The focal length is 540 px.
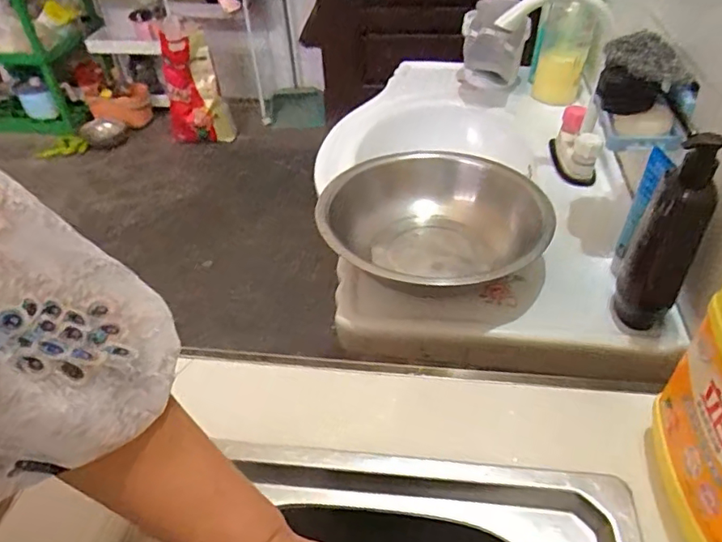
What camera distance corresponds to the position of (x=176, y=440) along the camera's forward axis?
35.1cm

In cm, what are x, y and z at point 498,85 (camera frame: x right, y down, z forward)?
(25.6, -34.5, 98.4)

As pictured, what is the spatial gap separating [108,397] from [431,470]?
0.253 m

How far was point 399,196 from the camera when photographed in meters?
0.749

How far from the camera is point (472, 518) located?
1.402 feet

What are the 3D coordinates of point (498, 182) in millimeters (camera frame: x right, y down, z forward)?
(185, -119, 710)

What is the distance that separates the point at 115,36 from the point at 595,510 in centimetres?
282.1

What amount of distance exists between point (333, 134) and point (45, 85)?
1996 mm

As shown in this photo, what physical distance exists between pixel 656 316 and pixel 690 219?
4.72 inches

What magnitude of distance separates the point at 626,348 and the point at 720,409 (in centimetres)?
22.3

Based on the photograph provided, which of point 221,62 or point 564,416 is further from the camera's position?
point 221,62

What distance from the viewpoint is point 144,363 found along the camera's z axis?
34.1 centimetres

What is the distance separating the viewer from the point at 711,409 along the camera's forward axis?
0.343 m

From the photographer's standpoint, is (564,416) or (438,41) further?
(438,41)

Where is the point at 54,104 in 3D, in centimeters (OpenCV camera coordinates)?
(-131.9, -72.0, 246.0)

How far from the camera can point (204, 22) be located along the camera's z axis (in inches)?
101.53

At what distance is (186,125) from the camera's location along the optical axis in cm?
242.4

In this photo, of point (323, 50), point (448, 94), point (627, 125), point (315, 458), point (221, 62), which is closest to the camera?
point (315, 458)

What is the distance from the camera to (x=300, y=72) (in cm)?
259.4

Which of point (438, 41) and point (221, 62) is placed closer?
point (438, 41)

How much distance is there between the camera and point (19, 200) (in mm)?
323

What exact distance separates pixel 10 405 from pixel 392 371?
33.1 centimetres

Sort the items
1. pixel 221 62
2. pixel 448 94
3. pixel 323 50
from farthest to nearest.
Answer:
1. pixel 221 62
2. pixel 323 50
3. pixel 448 94
